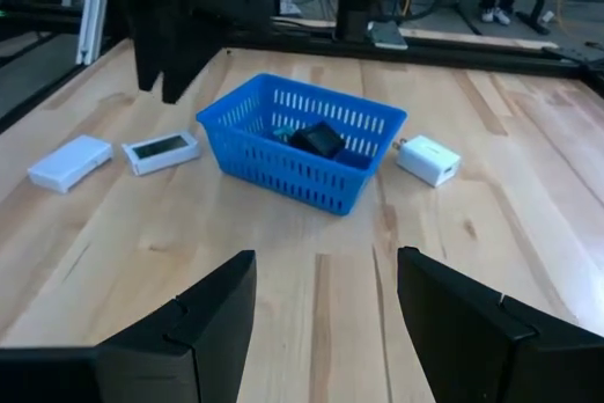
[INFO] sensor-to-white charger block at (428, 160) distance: 34.8 cm
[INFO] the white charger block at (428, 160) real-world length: 5.7 cm
